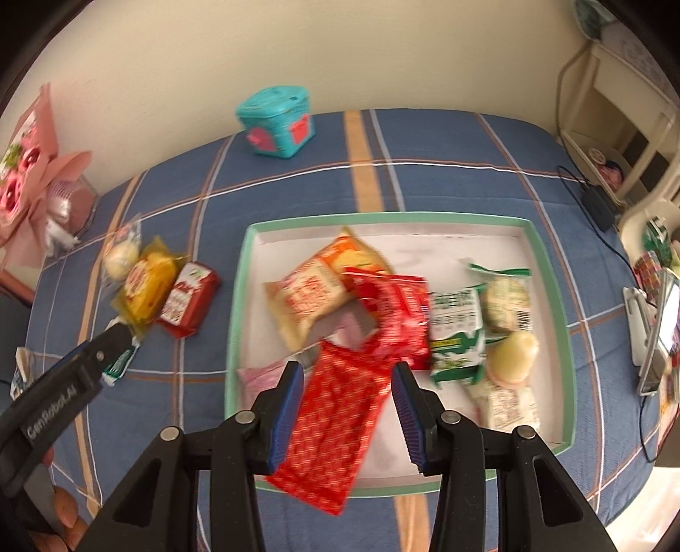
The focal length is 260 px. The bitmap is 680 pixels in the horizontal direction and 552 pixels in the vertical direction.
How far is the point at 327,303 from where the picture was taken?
18.9cm

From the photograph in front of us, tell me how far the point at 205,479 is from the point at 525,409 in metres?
0.285

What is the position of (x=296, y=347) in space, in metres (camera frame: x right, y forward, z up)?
(-0.036, 0.192, -0.036)

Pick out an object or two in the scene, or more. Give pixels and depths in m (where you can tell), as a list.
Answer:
- green-rimmed white tray (548, 273): 0.195 m
- long red pack (335, 420): 0.152 m
- teal tin (276, 121): 0.247 m
- stand (635, 322)

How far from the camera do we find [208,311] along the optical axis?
233 millimetres

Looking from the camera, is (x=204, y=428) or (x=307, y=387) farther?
(x=204, y=428)

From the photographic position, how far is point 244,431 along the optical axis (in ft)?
0.226

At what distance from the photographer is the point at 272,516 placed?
0.160 m

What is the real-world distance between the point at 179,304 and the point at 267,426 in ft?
0.647

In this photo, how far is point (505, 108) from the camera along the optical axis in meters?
0.331

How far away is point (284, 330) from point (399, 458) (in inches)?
5.39

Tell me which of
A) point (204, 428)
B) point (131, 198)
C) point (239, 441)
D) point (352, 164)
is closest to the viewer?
point (239, 441)

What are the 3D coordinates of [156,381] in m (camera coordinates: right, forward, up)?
(-0.197, 0.211, -0.086)

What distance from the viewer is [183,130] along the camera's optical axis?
341 millimetres

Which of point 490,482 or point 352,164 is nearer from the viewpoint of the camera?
point 490,482

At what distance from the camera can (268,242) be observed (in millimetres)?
251

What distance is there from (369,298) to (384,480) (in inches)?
5.69

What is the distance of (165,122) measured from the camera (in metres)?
0.313
